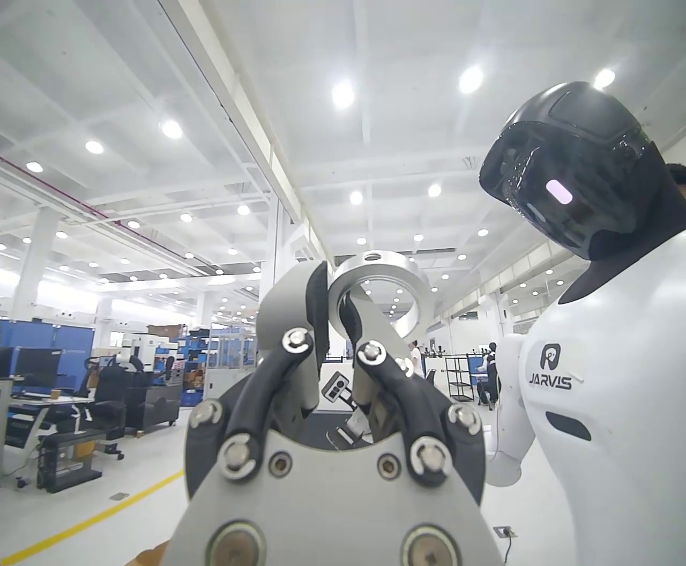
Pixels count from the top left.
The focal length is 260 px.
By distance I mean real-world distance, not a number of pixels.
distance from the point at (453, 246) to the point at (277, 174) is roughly 4.86 m
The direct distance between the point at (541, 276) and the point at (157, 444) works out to 9.11 m.
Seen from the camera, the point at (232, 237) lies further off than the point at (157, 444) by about 2.94 m.
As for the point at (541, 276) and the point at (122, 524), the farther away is the point at (541, 276).
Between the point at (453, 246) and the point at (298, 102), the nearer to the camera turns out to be the point at (298, 102).
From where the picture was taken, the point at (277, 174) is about 4.04 m away.
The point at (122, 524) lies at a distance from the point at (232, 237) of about 5.44 m.
